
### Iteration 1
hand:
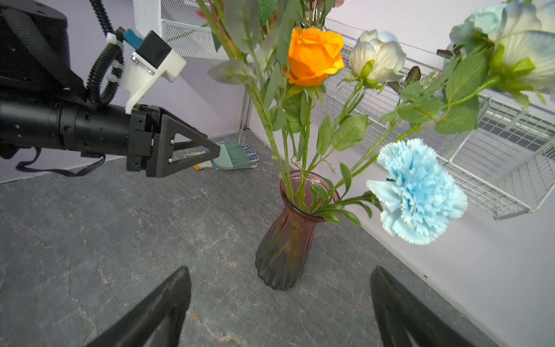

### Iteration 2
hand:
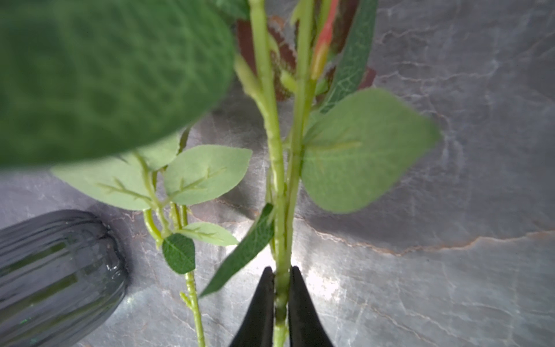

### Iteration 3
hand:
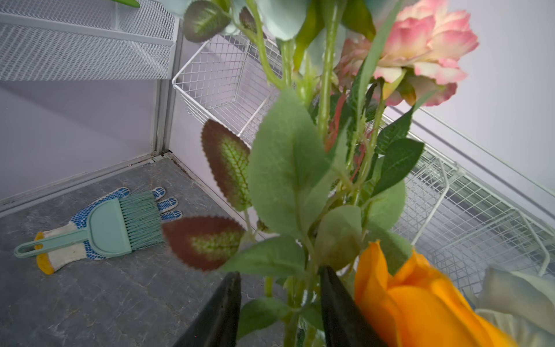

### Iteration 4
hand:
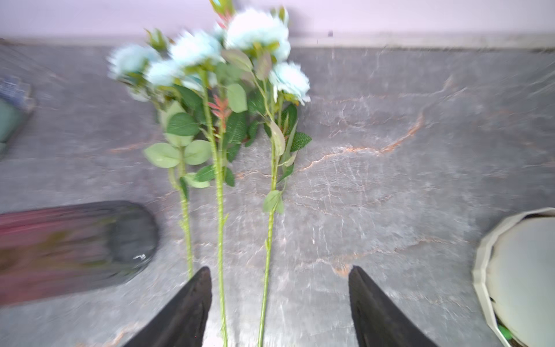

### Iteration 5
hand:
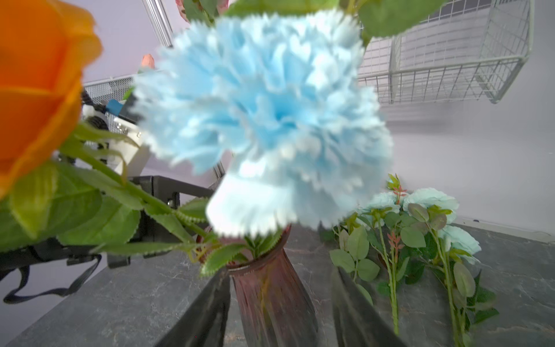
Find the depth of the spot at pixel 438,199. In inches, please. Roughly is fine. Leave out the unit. 13
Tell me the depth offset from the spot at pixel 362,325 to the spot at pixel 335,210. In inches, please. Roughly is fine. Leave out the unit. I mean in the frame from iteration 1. -4
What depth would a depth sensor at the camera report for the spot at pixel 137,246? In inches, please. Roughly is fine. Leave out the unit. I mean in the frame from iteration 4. 10
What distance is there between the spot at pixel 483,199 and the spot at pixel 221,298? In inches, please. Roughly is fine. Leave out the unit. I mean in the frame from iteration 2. 6
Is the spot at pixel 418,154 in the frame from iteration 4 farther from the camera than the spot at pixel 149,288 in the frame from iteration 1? nope
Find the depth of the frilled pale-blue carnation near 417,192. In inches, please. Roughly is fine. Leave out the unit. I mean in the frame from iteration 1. 6
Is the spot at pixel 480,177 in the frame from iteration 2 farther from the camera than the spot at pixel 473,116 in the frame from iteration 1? nope
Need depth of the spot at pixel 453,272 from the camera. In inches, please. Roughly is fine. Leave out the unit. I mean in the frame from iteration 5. 11
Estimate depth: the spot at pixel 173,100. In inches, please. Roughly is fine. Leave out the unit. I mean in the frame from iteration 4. 11
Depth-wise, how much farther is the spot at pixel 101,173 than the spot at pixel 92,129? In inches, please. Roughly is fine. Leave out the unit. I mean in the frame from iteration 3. 2
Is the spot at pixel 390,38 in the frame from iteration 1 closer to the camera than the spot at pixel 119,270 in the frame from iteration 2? nope
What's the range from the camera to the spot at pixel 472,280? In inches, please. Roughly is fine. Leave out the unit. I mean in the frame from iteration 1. 17
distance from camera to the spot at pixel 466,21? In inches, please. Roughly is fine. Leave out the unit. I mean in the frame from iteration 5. 12
